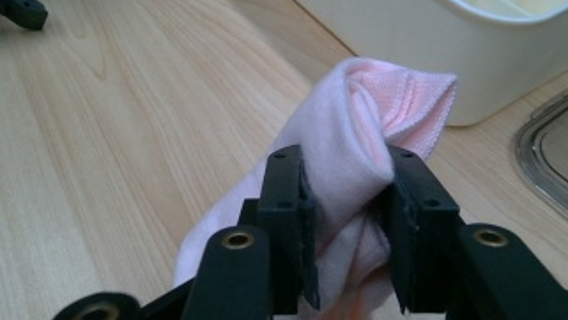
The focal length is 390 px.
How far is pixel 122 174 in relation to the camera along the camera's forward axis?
203 mm

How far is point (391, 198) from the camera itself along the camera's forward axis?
84 millimetres

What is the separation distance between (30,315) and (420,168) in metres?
0.166

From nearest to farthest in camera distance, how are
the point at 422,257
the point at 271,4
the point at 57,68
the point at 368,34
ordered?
the point at 422,257, the point at 368,34, the point at 57,68, the point at 271,4

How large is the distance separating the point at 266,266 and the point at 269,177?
27 mm

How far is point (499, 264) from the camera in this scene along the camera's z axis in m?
0.059

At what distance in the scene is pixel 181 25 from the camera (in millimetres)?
277

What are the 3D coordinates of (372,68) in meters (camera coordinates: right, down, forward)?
(0.025, -0.026, 0.105)

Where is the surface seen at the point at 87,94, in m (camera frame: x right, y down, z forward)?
(-0.118, -0.040, 0.238)

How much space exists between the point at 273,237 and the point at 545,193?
178 mm

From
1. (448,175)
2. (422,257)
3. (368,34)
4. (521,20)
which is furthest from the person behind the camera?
(368,34)

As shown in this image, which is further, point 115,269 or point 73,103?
point 73,103

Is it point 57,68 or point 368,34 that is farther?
point 57,68

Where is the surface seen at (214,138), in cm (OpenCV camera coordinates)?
(-3.8, -1.2, 21.6)

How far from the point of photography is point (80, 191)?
198mm

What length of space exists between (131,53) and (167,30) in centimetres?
3.1

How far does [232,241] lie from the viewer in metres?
0.070

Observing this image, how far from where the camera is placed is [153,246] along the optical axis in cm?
17.9

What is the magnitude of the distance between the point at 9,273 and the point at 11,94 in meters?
0.119

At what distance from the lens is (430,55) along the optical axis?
187 mm

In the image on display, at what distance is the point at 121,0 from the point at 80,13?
3.0 centimetres

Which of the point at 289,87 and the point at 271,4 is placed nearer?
the point at 289,87

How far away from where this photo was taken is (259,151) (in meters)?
0.210
